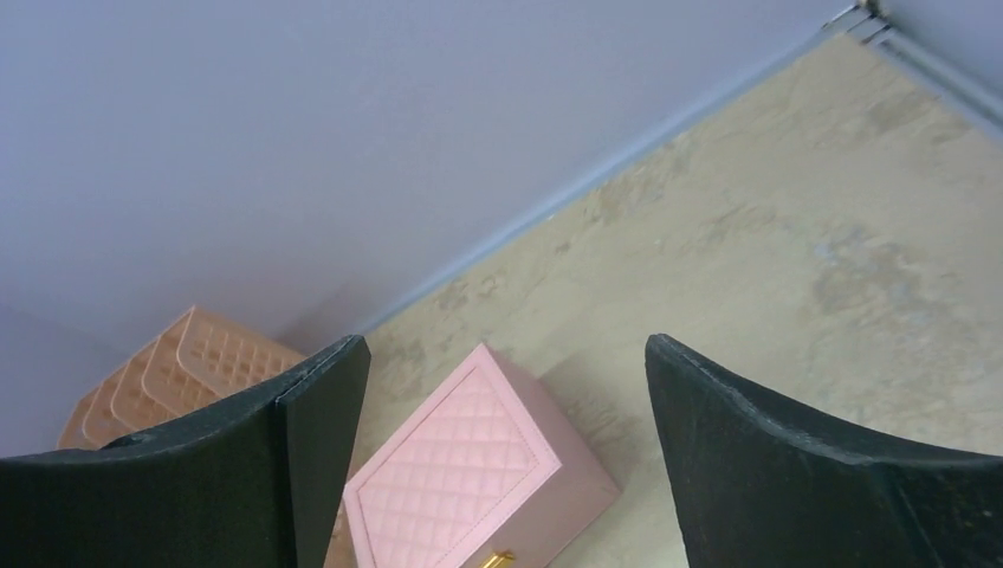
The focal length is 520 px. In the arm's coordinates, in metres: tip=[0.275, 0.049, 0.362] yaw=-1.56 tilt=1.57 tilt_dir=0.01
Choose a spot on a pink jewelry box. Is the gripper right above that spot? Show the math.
Pink jewelry box: at (485, 484)
Spot straight below the gripper: (800, 554)
Offset right in the picture ≈ -0.210 m
Offset up in the picture ≈ 0.065 m
Picture right, in the arm's axes = (cos(yaw), sin(yaw)) = (cos(-1.56), sin(-1.56)) = (0.011, -1.000)
Picture up, in the arm's axes = (-sin(yaw), cos(yaw)) = (1.000, 0.011)
Move = offset right * picture right + offset up * picture up = -0.210 * (0.011, -1.000) + 0.065 * (1.000, 0.011) = (0.063, 0.211) m
New position = tip + move = (0.275, 0.049) + (0.063, 0.211) = (0.338, 0.260) m
Distance to move = sqrt(0.063^2 + 0.211^2) = 0.220 m
Lined up (within 0.02 m)? 0.220 >= 0.02, so no
